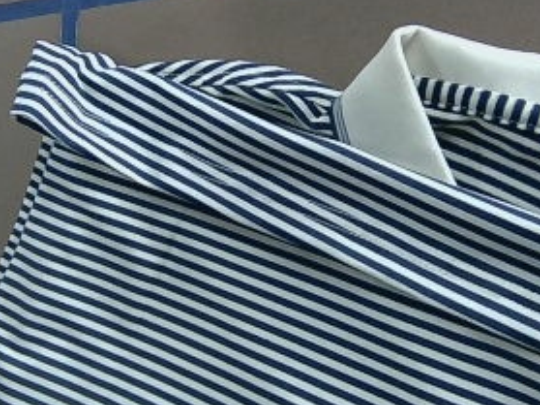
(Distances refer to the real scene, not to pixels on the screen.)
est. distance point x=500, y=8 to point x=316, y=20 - 77 mm
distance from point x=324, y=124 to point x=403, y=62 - 40 mm
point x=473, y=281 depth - 315 mm
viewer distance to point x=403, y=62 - 342 mm
